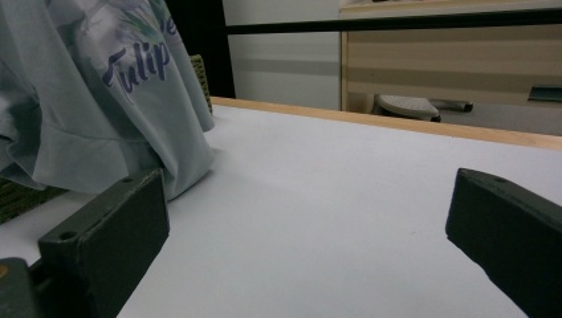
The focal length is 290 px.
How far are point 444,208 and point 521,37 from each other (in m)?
1.211

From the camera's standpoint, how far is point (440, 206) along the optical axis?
288mm

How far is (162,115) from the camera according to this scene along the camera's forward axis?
1.002ft

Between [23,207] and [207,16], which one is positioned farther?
[207,16]

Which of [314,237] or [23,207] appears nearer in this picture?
[314,237]

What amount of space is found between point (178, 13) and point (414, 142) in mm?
1513

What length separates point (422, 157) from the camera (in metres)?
0.371

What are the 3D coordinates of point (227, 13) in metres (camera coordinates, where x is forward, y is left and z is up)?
(1.677, 0.311, 0.847)

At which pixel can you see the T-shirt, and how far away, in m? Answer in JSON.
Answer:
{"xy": [98, 100], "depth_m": 0.269}

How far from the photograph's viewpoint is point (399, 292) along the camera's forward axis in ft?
0.693

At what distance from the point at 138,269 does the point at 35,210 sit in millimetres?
394

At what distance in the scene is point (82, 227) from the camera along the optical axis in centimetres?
5.7

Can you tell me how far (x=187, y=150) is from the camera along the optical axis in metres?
0.334

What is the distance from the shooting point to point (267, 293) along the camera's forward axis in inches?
8.71

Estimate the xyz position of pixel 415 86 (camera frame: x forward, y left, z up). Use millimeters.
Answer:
(1380, -649, 346)

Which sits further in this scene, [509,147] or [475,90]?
[475,90]

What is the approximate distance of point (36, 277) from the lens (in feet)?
0.179

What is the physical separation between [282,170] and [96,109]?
0.708ft
